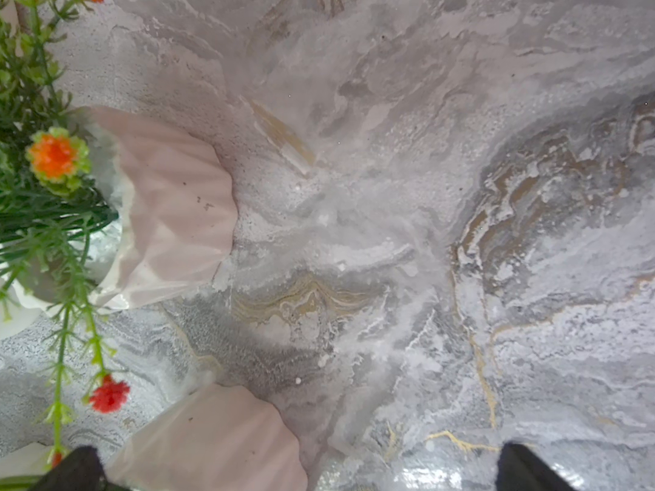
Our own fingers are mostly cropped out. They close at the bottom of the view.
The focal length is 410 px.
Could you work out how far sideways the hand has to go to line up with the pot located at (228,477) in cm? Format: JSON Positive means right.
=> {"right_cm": -3}
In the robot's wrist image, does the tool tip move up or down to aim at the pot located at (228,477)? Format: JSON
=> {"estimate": "down"}
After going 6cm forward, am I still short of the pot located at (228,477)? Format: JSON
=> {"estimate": false}
